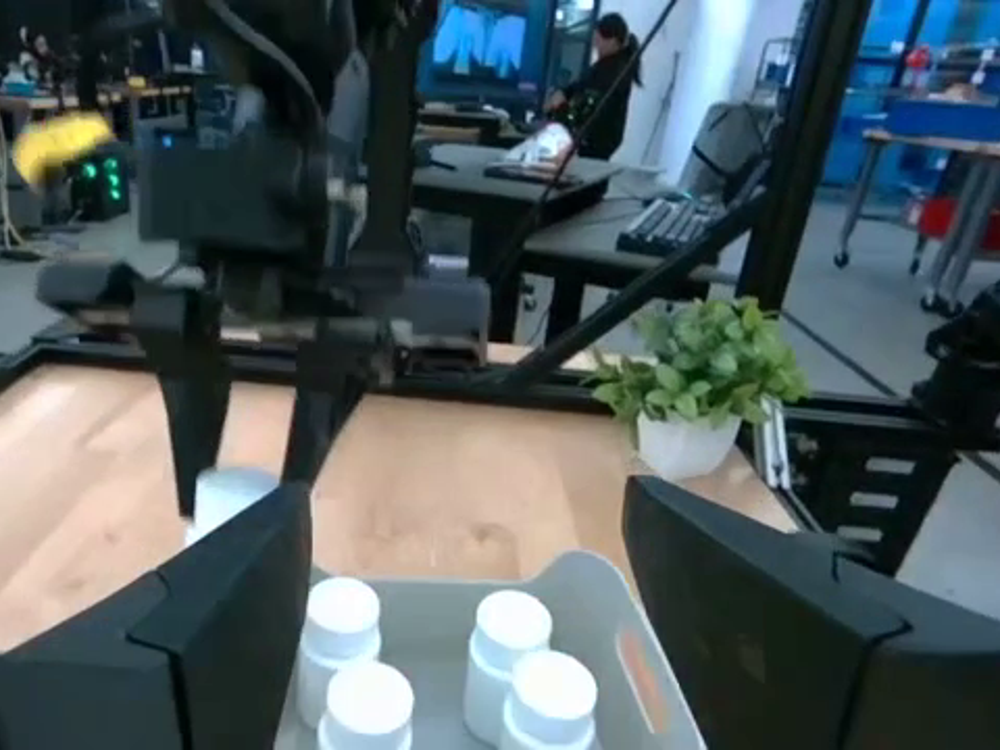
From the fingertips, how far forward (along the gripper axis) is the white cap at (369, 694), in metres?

0.124 metres

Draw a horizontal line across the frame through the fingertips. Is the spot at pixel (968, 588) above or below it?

Below

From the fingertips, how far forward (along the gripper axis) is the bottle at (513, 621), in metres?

0.172 metres

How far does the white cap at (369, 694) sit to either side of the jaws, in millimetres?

Left: 24 millimetres

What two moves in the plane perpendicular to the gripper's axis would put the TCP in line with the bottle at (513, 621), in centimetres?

Right: 4.4 centimetres; down: 16.7 centimetres

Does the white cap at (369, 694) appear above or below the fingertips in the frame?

Below

